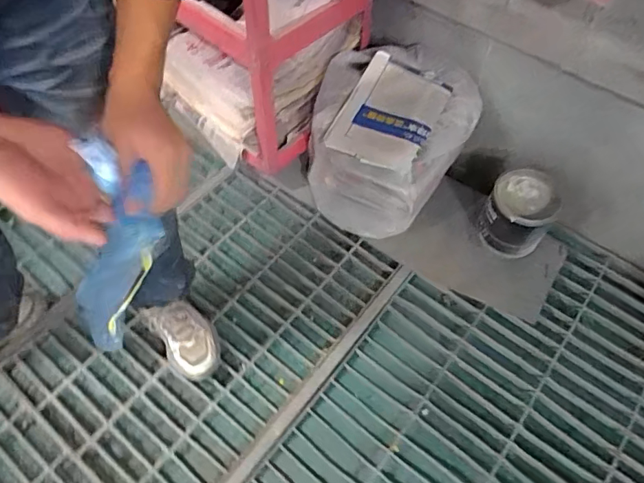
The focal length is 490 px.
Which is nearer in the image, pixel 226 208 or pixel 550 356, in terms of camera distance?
pixel 550 356

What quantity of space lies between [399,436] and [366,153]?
58.8cm

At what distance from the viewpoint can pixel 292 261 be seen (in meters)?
1.195

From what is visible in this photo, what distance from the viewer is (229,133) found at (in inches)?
43.05

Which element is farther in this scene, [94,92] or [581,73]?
[581,73]

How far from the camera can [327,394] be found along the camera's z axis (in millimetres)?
1044

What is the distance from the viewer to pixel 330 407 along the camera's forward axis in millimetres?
1032

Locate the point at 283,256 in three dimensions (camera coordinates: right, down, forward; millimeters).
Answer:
(-94, 38, 1200)

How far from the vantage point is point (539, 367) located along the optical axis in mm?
1081

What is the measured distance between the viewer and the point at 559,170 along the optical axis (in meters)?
1.213

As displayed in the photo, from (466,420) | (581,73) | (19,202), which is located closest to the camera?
(19,202)

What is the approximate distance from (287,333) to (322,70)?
60.5cm

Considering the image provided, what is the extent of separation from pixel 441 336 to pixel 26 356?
0.908 m

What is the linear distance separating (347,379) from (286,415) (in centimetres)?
15.0

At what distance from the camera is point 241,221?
1.255 m

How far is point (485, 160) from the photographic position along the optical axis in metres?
1.244

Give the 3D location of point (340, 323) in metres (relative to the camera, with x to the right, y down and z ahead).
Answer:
(0.042, 0.188, 1.116)

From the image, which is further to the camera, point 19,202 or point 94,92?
point 94,92

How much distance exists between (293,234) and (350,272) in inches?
6.84

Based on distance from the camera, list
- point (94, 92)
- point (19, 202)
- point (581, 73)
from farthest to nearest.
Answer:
1. point (581, 73)
2. point (94, 92)
3. point (19, 202)

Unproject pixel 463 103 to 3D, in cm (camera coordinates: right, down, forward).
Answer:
(30.3, -29.6, 104.5)

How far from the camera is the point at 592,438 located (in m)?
1.010

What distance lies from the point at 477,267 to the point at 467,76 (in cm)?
45.6
